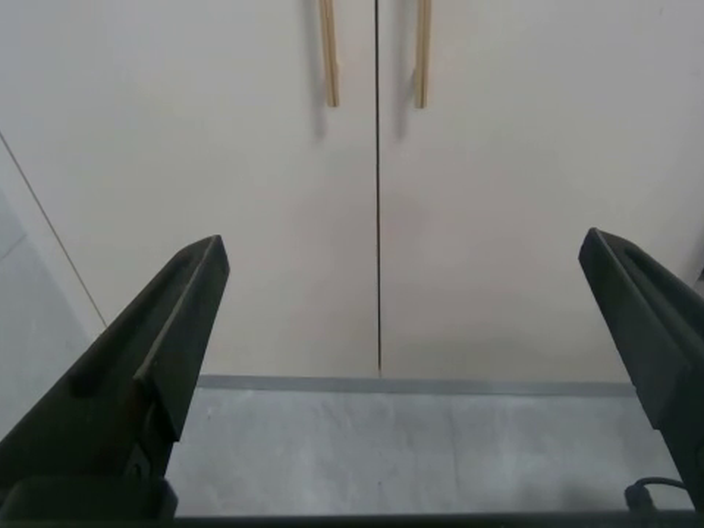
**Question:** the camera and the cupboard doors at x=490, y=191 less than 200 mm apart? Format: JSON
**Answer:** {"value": false}

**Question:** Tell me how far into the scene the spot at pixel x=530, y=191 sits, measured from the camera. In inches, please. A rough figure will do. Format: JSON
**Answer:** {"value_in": 20}

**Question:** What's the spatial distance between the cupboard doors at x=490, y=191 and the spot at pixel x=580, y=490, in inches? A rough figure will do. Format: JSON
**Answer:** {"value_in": 19}

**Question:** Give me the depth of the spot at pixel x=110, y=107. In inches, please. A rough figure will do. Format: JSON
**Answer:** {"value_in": 18}

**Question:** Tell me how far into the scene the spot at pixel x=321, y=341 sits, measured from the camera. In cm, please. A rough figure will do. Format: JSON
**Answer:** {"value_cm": 67}

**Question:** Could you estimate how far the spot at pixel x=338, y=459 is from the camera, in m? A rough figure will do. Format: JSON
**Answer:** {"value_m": 0.73}

